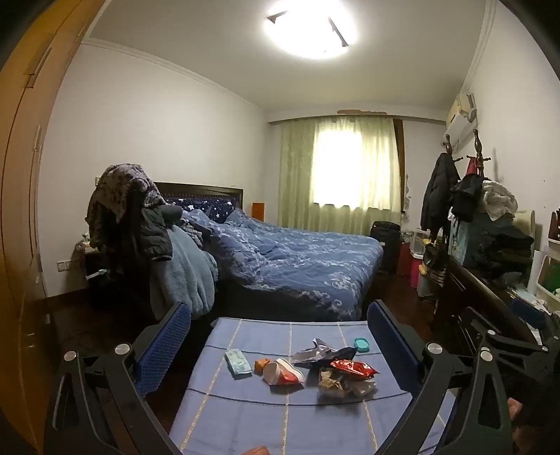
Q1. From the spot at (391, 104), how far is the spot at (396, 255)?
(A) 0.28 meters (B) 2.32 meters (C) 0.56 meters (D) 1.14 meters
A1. B

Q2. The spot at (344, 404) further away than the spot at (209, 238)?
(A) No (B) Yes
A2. A

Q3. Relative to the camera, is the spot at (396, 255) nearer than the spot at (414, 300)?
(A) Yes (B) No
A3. B

